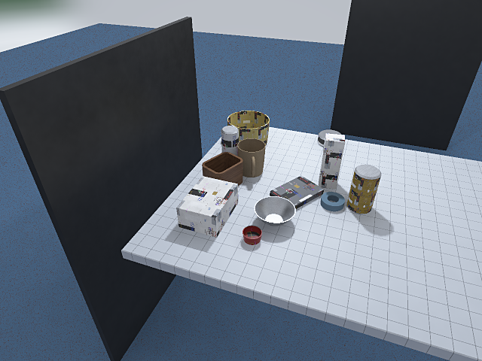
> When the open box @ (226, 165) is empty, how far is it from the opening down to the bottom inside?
about 6.8cm
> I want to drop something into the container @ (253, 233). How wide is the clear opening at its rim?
about 4.5cm
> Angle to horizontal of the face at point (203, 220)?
about 90°
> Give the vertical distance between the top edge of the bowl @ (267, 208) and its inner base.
about 3.7cm
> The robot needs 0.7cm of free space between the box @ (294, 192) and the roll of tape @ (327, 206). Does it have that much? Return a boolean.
true
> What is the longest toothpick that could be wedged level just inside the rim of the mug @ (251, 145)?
about 8.2cm
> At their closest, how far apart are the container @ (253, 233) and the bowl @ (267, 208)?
about 1.8cm
